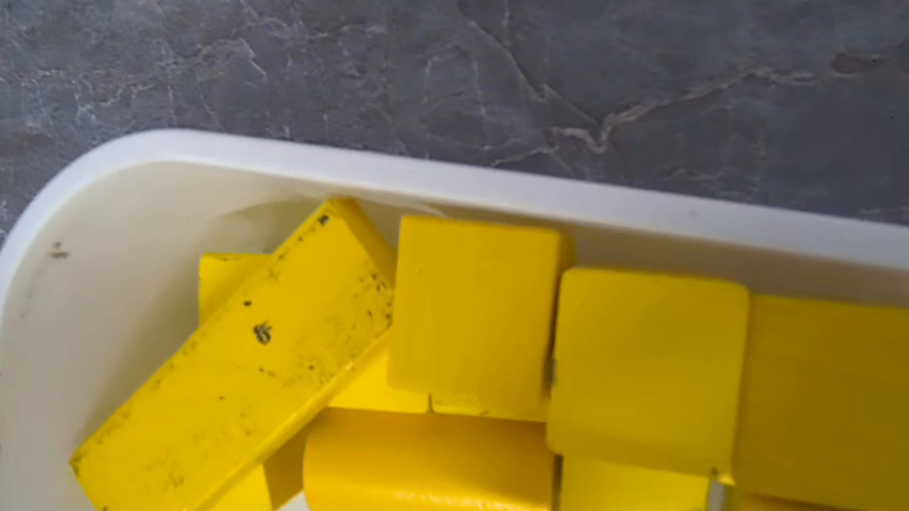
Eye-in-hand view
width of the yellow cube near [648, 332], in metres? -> About 0.029 m, judging by the image.
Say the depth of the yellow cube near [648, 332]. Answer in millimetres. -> I'd estimate 110 mm.
